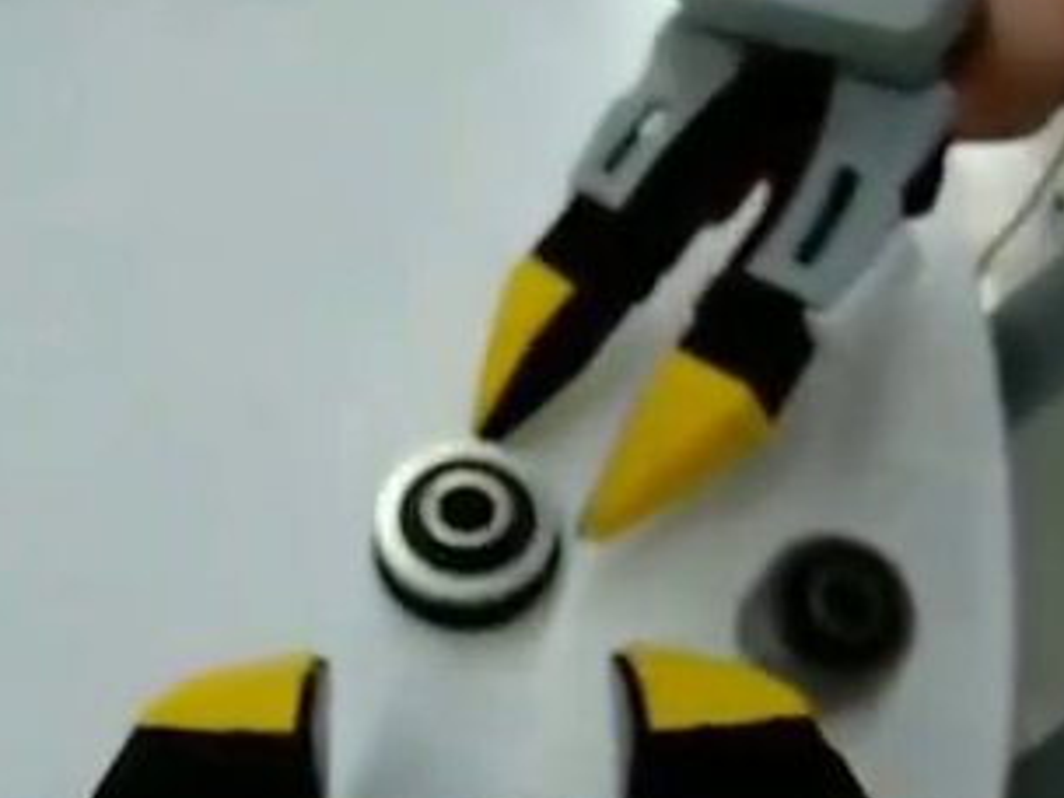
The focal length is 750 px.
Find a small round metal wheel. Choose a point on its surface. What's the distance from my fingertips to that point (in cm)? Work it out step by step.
Where the fingertips would meet: pixel (477, 660), depth ≈ 11.6 cm
Small round metal wheel: pixel (467, 526), depth ≈ 16.1 cm
Forward = object depth - fingertip depth = 16.1 - 11.6 = 4.5 cm
Right of the fingertips ≈ -0.1 cm
Down from the fingertips ≈ -1.1 cm
Distance = √(forward² + right² + down²) = √(4.5² + (-0.1)² + (-1.1)²) = 4.6 cm
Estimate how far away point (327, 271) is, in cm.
24.7
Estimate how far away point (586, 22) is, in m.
0.406
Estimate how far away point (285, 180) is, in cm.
28.4
